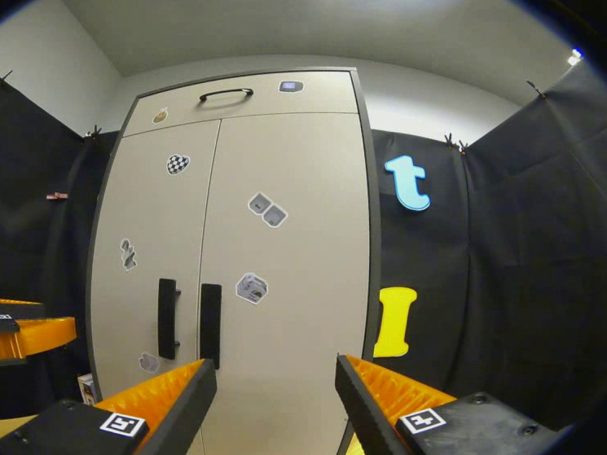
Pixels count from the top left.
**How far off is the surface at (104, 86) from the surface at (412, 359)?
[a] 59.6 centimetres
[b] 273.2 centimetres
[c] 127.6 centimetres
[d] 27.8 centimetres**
[b] 273.2 centimetres

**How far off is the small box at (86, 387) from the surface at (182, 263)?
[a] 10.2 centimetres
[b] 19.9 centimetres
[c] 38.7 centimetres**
[c] 38.7 centimetres

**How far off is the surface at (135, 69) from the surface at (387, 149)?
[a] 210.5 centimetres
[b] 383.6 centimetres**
[a] 210.5 centimetres

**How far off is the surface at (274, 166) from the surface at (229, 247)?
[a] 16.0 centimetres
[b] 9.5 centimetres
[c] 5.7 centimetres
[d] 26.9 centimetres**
[a] 16.0 centimetres

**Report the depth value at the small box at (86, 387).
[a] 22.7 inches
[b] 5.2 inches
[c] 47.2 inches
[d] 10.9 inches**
[d] 10.9 inches

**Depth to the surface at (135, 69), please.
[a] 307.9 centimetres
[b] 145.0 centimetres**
[b] 145.0 centimetres

